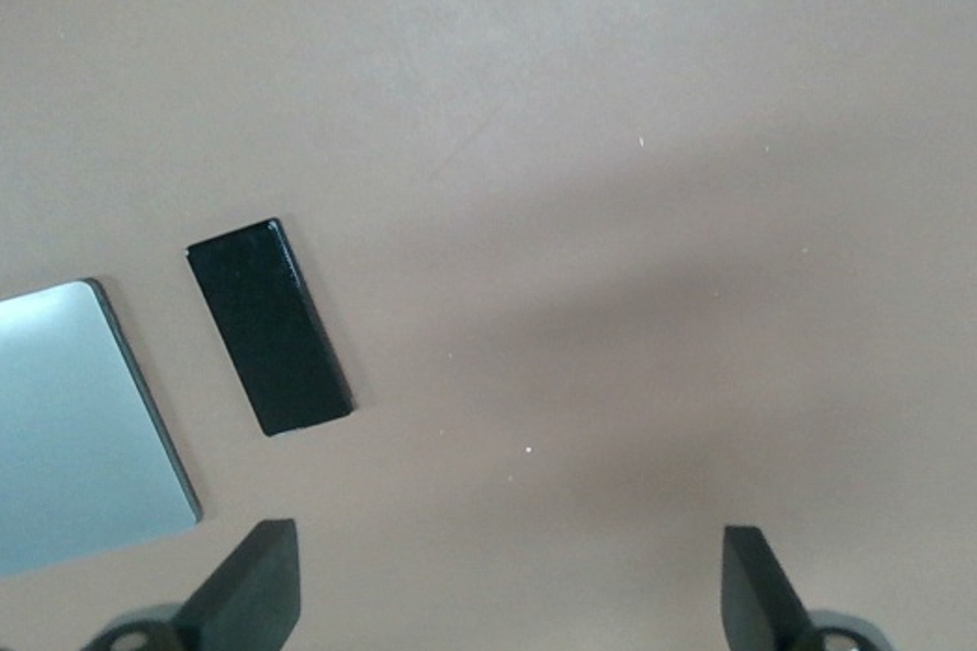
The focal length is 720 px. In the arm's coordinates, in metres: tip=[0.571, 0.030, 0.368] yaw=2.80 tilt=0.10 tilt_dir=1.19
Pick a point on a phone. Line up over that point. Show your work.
Phone: at (252, 284)
Going straight down, the gripper lands at: (548, 252)
Gap right in the picture: about -0.218 m
Gap up in the picture: about -0.021 m
Picture right, in the arm's axes = (cos(yaw), sin(yaw)) = (cos(2.80), sin(2.80)) = (-0.942, 0.335)
Picture up, in the arm's axes = (-sin(yaw), cos(yaw)) = (-0.335, -0.942)
Move = gap right * picture right + gap up * picture up = -0.218 * (-0.942, 0.335) + (-0.021) * (-0.335, -0.942) = (0.212, -0.053) m
Target = tip + move = (0.571, 0.030) + (0.212, -0.053) = (0.783, -0.023) m
Distance to move = sqrt(0.212^2 + (-0.053)^2) = 0.219 m
Already lined up (within 0.02 m)? 0.219 >= 0.02, so no
